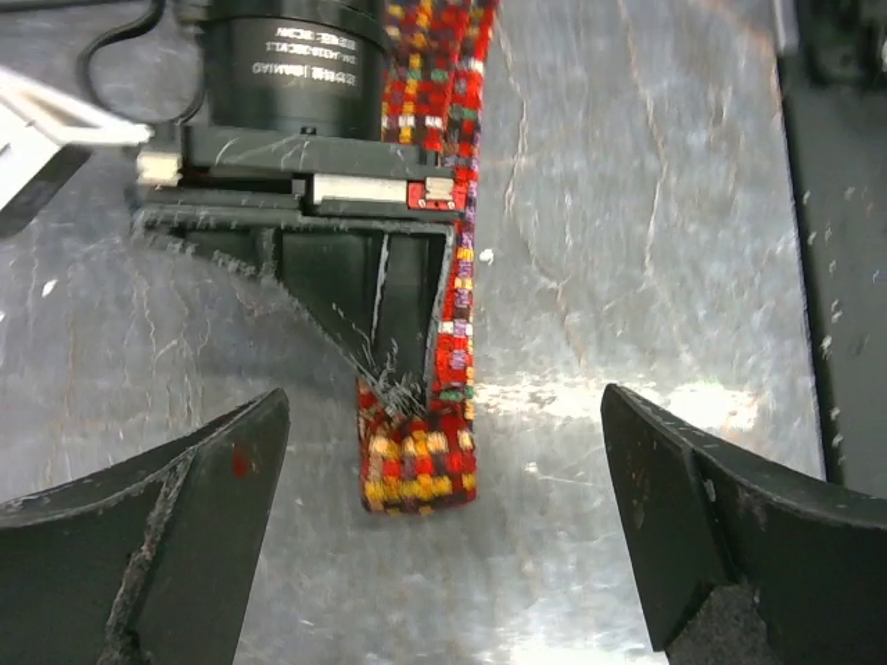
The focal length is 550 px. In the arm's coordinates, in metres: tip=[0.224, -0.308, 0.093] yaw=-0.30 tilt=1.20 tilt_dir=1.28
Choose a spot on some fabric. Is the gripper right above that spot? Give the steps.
Fabric: at (417, 463)
Spot straight below the gripper: (450, 426)
Offset right in the picture ≈ -0.011 m
Offset up in the picture ≈ -0.013 m
Picture right, in the arm's axes = (cos(yaw), sin(yaw)) = (cos(-0.30), sin(-0.30)) = (0.955, -0.296)
Picture up, in the arm's axes = (-sin(yaw), cos(yaw)) = (0.296, 0.955)
Move = offset right * picture right + offset up * picture up = -0.011 * (0.955, -0.296) + (-0.013) * (0.296, 0.955) = (-0.014, -0.009) m
New position = tip + move = (0.224, -0.308) + (-0.014, -0.009) = (0.210, -0.317) m
Distance to move = sqrt((-0.014)^2 + (-0.009)^2) = 0.017 m
Lined up (within 0.02 m)? 0.017 < 0.02, so yes
